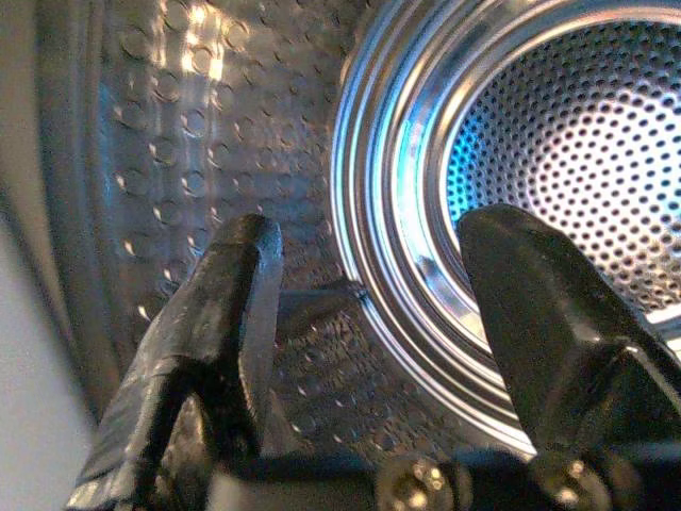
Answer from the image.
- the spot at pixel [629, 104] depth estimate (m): 0.45
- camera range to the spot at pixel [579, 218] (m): 0.49
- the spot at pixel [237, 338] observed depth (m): 0.06
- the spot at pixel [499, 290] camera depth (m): 0.08
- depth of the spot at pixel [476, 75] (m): 0.52
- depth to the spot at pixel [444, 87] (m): 0.53
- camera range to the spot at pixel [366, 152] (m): 0.55
